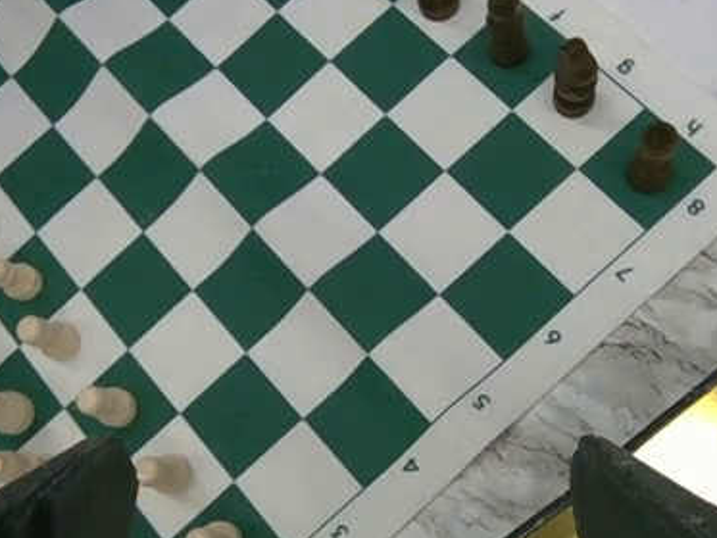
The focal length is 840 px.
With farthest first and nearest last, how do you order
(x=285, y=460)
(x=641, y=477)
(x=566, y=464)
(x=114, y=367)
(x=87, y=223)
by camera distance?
(x=87, y=223) → (x=114, y=367) → (x=285, y=460) → (x=566, y=464) → (x=641, y=477)

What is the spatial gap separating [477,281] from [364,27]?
12.6 cm

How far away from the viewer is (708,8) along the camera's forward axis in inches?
13.54

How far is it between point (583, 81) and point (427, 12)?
8.3 cm

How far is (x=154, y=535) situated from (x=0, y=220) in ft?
0.533

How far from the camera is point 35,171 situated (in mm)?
388

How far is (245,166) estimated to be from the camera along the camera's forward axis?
1.200 ft

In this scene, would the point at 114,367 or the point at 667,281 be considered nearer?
the point at 667,281

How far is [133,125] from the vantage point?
384 millimetres

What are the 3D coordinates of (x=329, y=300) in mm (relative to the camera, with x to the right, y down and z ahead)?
(-11, 13, 339)

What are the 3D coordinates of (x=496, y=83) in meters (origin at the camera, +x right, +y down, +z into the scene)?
(0.057, -0.076, 0.353)

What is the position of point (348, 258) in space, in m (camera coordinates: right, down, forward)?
(-0.004, -0.004, 0.343)

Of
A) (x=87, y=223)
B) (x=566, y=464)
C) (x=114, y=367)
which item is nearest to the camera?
(x=566, y=464)

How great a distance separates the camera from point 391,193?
34.8 centimetres

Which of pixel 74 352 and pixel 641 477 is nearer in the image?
pixel 641 477

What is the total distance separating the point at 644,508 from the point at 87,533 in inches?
3.21

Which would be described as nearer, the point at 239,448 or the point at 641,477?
the point at 641,477

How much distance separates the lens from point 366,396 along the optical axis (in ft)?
1.063

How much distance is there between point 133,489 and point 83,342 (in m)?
0.221

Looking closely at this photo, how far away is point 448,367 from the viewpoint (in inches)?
12.62

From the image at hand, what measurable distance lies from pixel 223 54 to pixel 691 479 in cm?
26.5

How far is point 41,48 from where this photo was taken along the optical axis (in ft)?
1.337

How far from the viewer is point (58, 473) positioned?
4.77 inches
